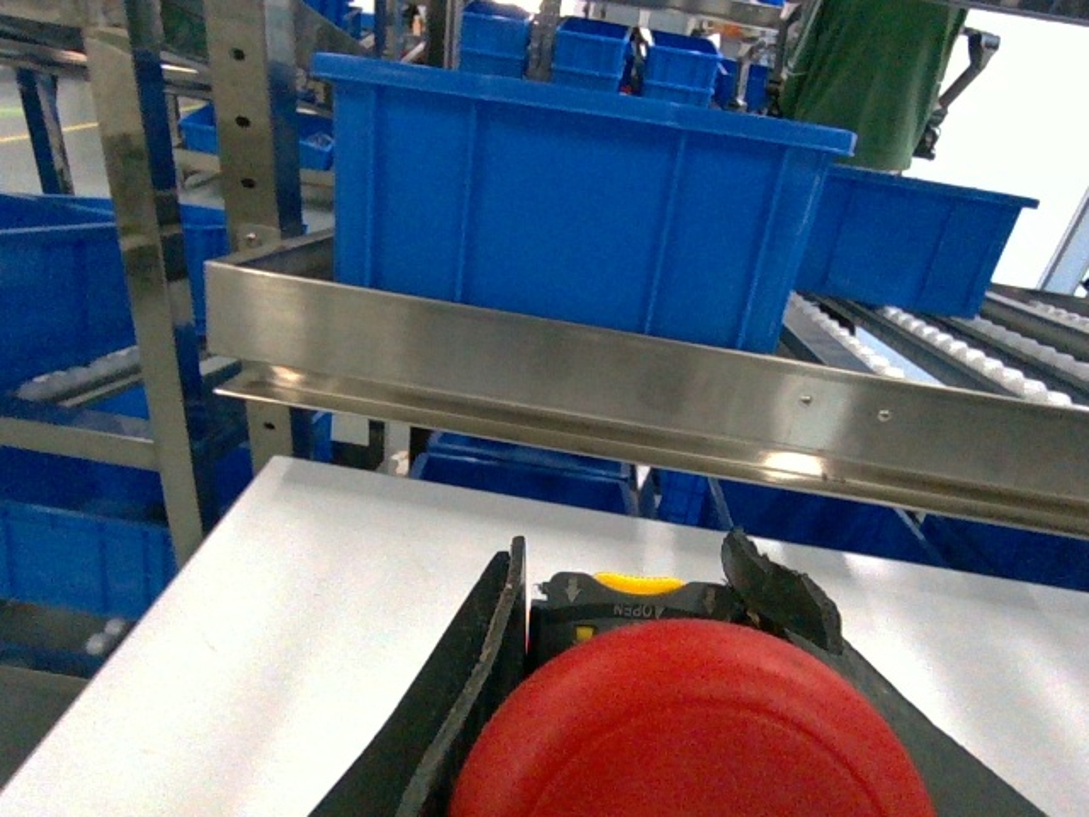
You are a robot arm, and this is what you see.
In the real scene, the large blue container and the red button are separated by 437mm, point to point.
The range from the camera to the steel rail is 496mm.
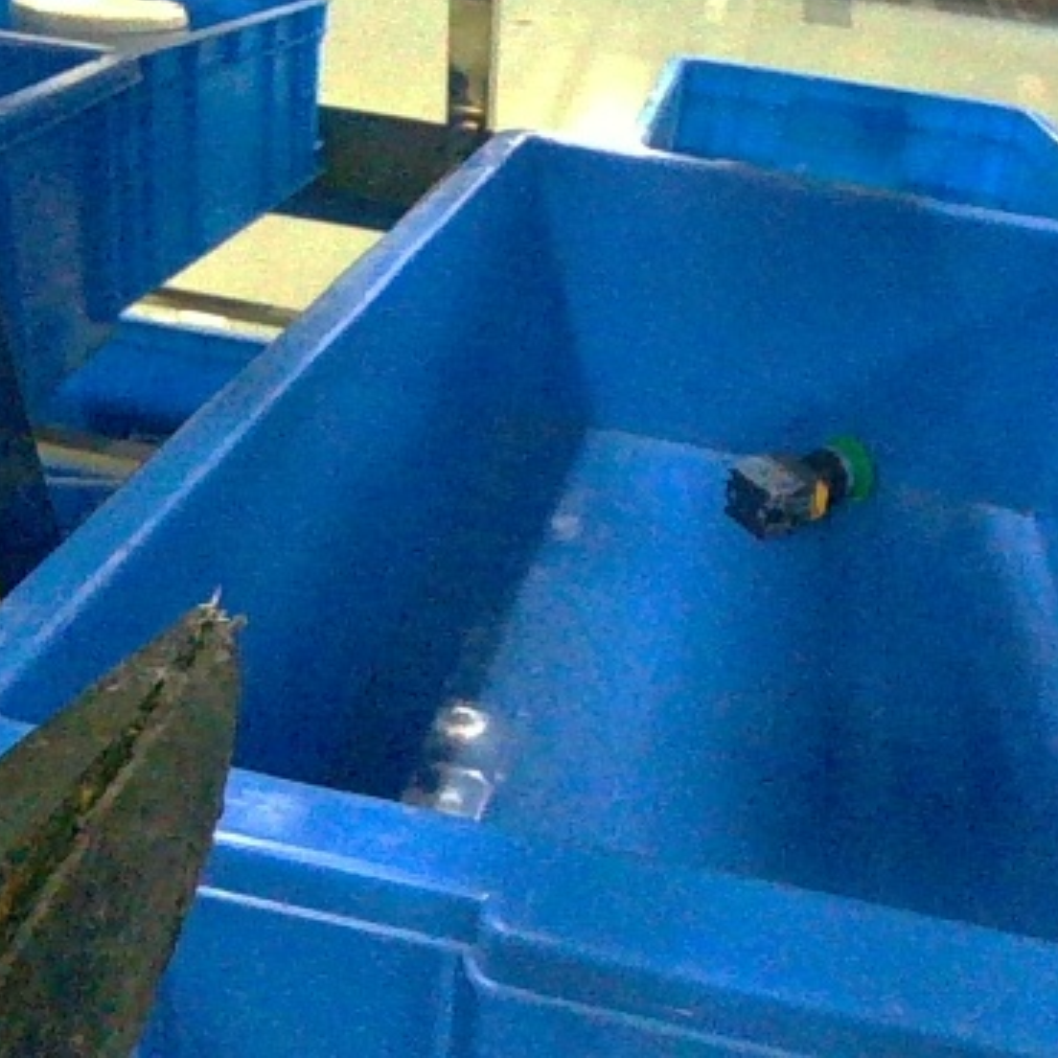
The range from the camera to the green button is 603mm.
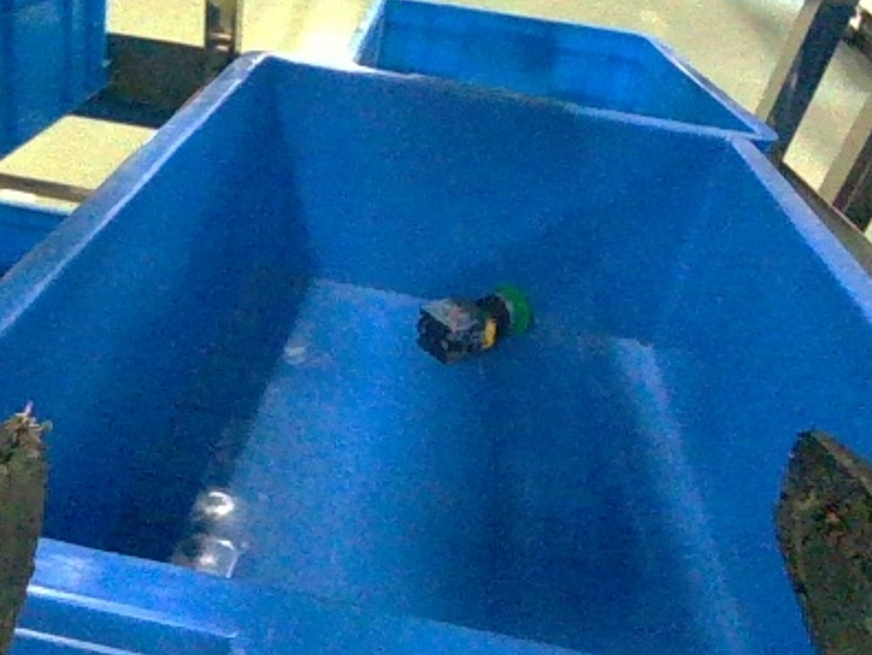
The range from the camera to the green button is 604mm.
